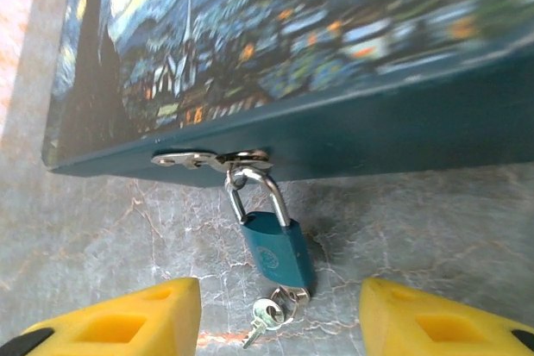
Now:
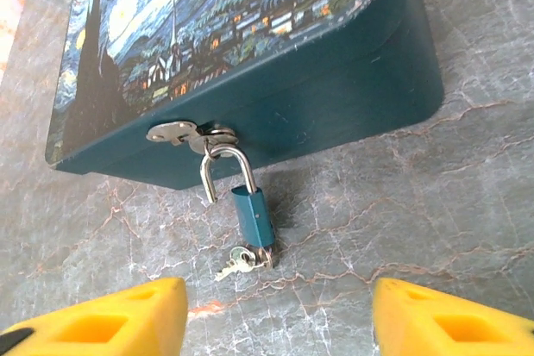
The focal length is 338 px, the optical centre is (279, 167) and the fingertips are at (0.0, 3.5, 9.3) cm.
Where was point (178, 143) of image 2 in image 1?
[193, 167]
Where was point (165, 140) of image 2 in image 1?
[176, 164]
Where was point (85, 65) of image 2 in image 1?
[85, 45]
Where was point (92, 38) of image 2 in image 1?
[93, 8]
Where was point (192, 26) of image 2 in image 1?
[215, 15]
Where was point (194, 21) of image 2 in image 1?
[218, 8]
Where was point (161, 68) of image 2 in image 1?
[170, 73]
